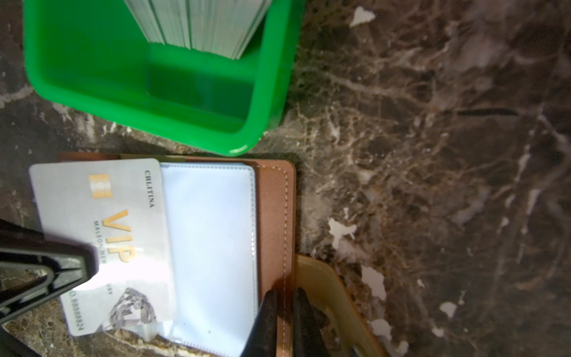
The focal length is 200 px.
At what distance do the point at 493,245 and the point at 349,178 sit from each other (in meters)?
0.055

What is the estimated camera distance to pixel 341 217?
0.087m

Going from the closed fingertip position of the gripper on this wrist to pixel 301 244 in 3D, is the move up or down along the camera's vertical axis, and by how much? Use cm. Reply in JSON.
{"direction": "up", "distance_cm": 2.5}

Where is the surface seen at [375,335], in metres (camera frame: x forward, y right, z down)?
(0.089, 0.041, 0.062)

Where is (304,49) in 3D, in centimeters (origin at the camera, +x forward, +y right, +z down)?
(8.3, 0.9, -5.3)

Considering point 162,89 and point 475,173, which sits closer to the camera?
point 475,173

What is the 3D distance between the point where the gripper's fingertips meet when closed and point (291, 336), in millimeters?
19

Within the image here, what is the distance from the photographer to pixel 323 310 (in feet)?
0.308

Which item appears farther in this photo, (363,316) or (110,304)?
(110,304)

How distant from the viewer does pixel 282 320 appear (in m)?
0.097

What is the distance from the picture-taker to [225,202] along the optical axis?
0.313 feet

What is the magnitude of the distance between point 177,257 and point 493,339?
144mm

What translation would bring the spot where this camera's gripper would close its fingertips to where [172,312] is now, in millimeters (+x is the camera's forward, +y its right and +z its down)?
(19, -62, 17)

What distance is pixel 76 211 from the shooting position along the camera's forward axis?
0.101 meters

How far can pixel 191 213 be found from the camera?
10.2 cm

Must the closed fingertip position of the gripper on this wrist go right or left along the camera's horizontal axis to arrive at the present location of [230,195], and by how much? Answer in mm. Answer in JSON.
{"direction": "left", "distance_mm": 24}

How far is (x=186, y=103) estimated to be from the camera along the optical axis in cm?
10.1

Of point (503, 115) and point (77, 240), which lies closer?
point (503, 115)

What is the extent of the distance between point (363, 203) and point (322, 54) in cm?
6.0

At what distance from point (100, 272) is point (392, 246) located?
14.6cm

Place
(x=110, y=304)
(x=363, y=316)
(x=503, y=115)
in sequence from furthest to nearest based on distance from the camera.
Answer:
(x=110, y=304) > (x=363, y=316) > (x=503, y=115)

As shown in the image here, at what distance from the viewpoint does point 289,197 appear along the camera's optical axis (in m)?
0.089

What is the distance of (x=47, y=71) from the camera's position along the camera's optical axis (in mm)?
73

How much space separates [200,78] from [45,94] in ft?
0.178

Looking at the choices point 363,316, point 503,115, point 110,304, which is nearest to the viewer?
point 503,115

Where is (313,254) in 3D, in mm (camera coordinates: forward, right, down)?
(93, 14, 30)

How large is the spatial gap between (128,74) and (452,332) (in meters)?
0.178
